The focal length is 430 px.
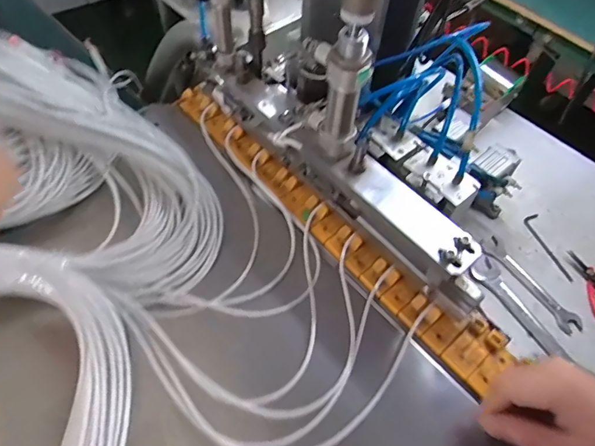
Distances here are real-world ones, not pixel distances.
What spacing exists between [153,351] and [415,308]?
0.781ft

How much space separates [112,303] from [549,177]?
764 mm

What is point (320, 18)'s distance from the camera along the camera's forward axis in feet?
1.36

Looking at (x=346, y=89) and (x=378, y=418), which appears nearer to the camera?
(x=346, y=89)

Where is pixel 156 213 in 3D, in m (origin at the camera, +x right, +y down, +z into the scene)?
(-0.144, -0.009, 0.441)

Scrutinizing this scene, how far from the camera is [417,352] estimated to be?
389 mm

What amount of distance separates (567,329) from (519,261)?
0.11 m

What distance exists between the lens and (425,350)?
38.5 centimetres

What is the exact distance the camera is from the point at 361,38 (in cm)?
31.5

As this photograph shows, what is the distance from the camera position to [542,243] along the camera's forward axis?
2.064 feet

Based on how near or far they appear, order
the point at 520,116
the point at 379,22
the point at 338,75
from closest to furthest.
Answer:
the point at 338,75 → the point at 379,22 → the point at 520,116

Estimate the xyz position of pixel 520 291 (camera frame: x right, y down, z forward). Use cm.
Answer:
(30.2, 9.3, 56.8)

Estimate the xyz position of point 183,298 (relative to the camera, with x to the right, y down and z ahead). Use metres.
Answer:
(-0.104, 0.069, 0.393)

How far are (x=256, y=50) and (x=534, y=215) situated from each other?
490 mm

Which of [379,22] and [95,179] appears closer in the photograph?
[379,22]

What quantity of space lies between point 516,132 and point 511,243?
0.29 m

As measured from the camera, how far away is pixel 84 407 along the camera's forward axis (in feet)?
1.06

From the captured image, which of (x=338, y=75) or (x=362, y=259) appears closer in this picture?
(x=338, y=75)

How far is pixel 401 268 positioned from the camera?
41.2cm

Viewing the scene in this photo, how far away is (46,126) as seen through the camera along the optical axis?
0.44 m

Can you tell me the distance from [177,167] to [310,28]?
19.8 cm

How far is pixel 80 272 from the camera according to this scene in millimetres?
379

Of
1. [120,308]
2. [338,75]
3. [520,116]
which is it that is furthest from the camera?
[520,116]
